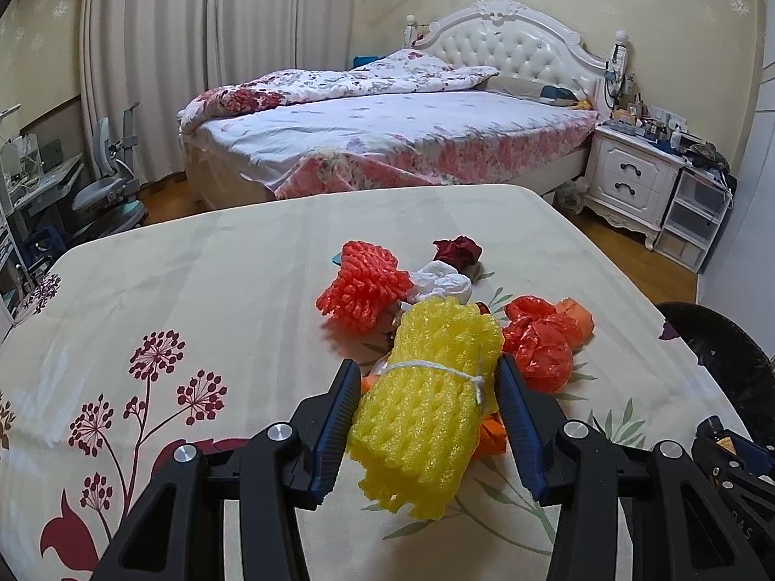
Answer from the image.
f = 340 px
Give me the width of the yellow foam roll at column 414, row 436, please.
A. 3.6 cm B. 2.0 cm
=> A
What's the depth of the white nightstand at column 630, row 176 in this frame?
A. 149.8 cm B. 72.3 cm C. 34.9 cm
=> A
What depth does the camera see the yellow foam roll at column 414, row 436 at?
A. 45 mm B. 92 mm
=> B
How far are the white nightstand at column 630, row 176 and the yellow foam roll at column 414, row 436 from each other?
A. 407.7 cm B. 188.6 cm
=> B
